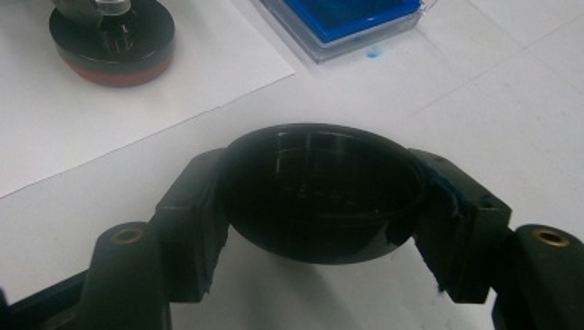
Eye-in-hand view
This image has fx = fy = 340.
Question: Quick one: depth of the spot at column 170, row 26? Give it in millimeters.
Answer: about 156 millimeters

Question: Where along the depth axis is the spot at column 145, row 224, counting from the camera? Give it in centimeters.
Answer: about 6.9 centimeters

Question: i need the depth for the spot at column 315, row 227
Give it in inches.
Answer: about 2.8 inches

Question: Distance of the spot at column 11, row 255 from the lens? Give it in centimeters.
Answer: about 11.3 centimeters

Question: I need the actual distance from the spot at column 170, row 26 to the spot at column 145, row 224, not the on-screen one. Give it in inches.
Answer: about 4.7 inches

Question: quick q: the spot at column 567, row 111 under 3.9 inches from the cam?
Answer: no

